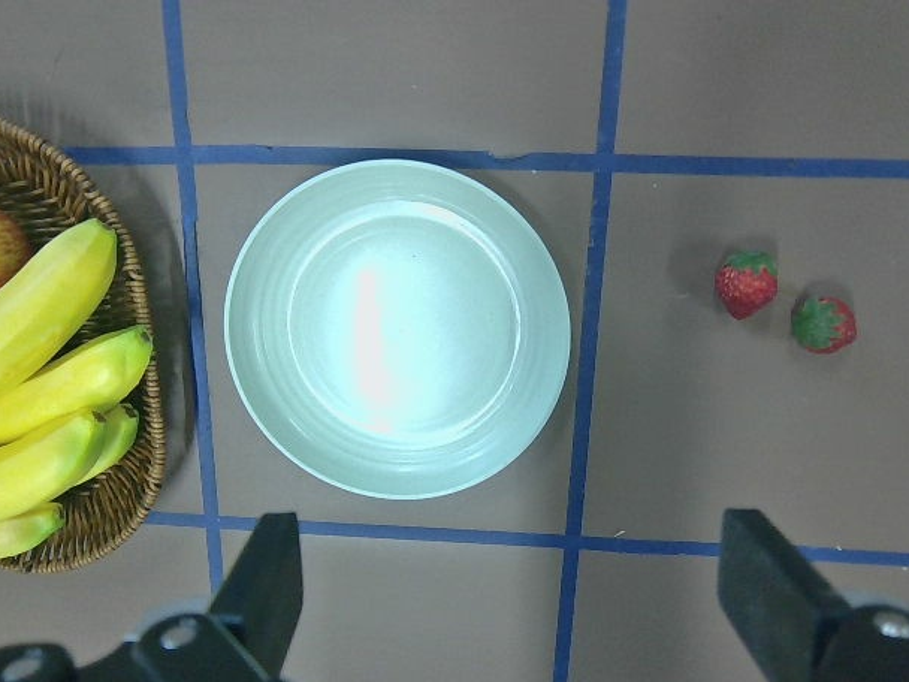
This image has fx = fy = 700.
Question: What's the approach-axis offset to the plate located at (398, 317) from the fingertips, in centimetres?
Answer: Still 25.8 cm.

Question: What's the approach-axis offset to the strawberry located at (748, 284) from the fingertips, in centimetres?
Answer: Still 22.7 cm.

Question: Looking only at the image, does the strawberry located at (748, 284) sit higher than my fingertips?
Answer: Yes.

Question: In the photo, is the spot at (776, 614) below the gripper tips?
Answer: Yes.

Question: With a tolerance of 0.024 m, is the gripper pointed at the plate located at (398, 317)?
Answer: no

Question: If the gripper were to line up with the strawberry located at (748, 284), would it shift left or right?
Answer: That's right.

